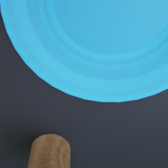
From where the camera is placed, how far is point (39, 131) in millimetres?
247

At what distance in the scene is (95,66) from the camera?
208mm

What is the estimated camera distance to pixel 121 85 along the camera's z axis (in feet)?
0.692

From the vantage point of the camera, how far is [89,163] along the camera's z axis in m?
0.267

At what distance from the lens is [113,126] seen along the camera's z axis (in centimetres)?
24.7

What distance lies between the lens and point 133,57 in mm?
208

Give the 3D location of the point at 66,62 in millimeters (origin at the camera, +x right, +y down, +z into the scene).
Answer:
(-12, -15, 203)

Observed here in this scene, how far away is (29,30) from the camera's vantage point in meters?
0.188

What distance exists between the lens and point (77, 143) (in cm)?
25.5

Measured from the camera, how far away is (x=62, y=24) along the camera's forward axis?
0.644 feet
